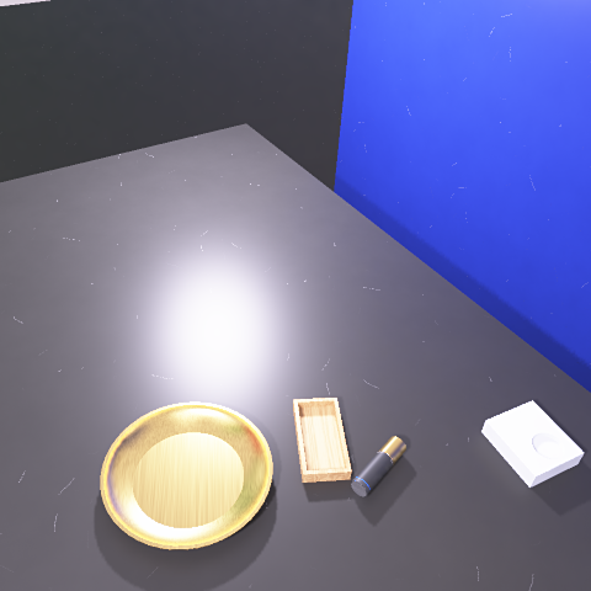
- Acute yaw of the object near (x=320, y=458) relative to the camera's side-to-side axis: 84°
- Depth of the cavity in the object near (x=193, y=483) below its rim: 0.014 m
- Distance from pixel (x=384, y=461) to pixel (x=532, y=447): 0.143 m
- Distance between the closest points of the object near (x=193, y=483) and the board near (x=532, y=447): 0.213 m
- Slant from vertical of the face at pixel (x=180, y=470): 90°
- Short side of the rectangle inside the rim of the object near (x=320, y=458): 0.036 m
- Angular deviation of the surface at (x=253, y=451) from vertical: 63°
